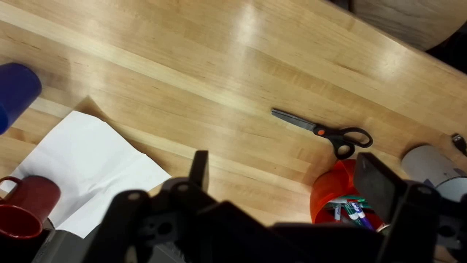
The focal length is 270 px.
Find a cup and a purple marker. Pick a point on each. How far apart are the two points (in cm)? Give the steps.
Cup: at (28, 204), depth: about 47.0 cm
Purple marker: at (362, 214), depth: about 50.5 cm
Gap across the image: about 60.4 cm
Depth gap = 50.5 - 47.0 = 3.5 cm
Straight-line distance = sqrt(gap across the image^2 + depth gap^2) = sqrt(60.4^2 + 3.5^2) = 60.5 cm
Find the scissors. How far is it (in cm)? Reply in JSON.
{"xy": [333, 134], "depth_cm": 47.2}
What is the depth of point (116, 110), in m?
0.451
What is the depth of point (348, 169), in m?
0.465
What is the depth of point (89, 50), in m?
0.394
